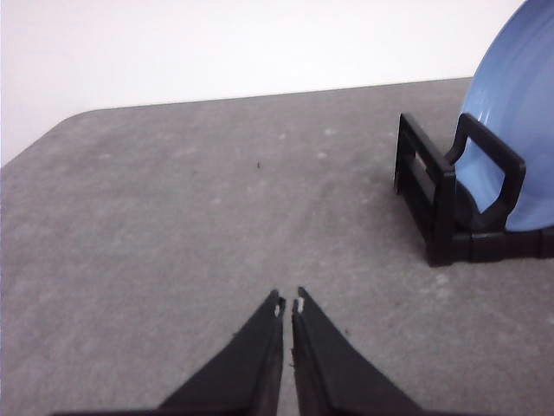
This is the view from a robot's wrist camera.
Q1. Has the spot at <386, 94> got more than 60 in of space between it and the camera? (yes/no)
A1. no

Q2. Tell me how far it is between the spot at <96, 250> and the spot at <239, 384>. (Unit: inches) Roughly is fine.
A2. 13 in

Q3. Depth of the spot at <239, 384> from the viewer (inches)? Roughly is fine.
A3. 3 in

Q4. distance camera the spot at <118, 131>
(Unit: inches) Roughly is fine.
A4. 24 in

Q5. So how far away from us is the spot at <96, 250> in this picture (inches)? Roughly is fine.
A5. 14 in

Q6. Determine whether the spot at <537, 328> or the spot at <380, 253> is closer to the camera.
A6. the spot at <537, 328>

